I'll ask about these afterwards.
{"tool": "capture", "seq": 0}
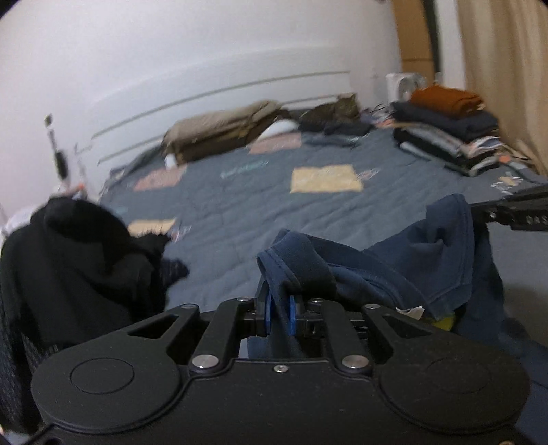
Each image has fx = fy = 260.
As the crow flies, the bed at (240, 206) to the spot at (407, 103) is 0.65m.
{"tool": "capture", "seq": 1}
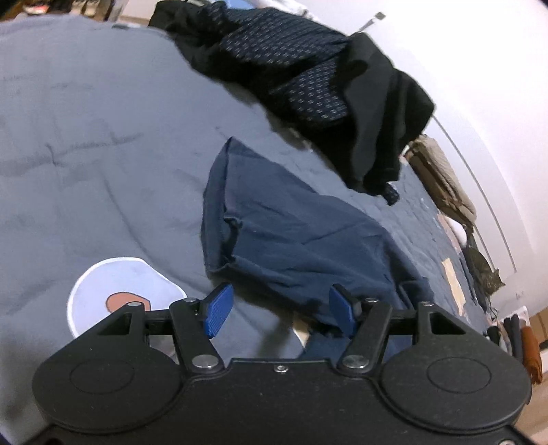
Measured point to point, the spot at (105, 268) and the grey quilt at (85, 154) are 0.09m apart.
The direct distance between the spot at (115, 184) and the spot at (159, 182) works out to 0.04m.
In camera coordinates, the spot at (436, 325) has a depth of 0.08m.
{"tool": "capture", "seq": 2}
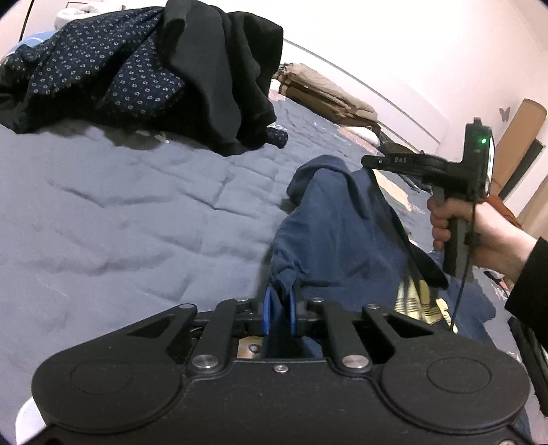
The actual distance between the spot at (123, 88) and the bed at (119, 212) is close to 0.16m.
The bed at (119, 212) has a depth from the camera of 0.19m.
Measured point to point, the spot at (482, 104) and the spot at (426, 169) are 2.11m apart.
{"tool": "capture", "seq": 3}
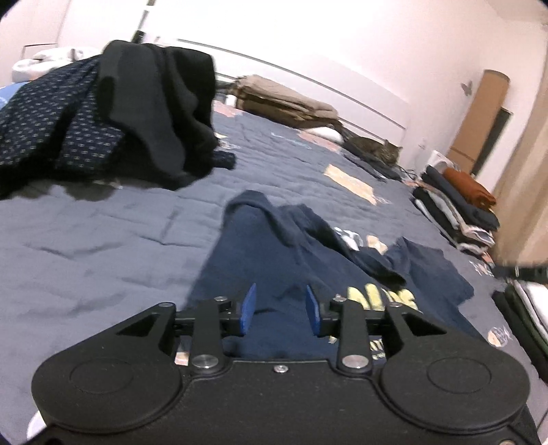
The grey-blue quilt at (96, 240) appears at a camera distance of 0.24m.
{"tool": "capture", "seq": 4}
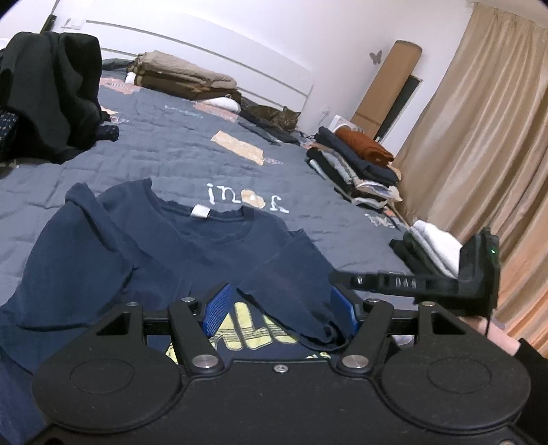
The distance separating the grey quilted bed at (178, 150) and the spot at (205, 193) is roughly 0.20m.
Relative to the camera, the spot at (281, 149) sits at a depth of 1.13m.
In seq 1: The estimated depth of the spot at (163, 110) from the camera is 0.22m.
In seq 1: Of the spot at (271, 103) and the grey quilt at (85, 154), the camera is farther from the spot at (271, 103).
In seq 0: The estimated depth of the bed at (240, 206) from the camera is 0.67m.
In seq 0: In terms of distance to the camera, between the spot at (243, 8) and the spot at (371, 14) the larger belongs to the spot at (371, 14).
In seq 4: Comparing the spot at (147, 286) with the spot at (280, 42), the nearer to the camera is the spot at (147, 286).
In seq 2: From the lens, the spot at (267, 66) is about 0.40m away.
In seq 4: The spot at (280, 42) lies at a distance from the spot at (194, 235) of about 1.78m.
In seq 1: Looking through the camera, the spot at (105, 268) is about 0.12m away.
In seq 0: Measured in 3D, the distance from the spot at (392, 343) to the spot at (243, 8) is 1.81m.
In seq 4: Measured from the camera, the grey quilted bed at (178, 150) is 0.58m away.
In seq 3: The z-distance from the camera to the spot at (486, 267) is 0.75m.
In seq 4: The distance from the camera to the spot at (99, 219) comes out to 0.20m.
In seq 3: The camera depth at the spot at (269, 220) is 0.29m.
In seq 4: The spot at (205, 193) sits 0.47m from the camera.
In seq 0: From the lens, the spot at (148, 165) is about 1.24m away.
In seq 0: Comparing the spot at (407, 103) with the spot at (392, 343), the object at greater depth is the spot at (407, 103).
